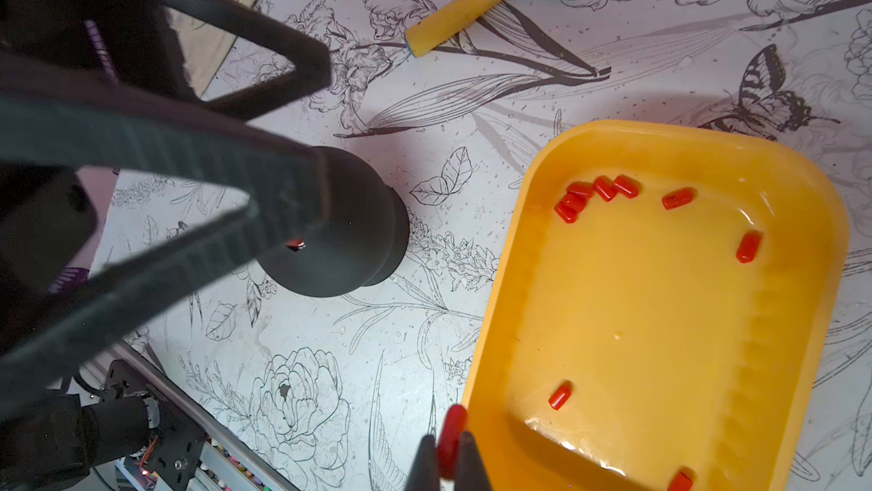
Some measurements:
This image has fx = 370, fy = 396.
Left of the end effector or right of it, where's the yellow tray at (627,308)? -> right
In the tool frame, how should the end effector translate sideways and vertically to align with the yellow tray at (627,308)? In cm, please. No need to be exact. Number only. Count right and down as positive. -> [13, 7]
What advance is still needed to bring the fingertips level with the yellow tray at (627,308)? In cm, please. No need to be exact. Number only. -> 16
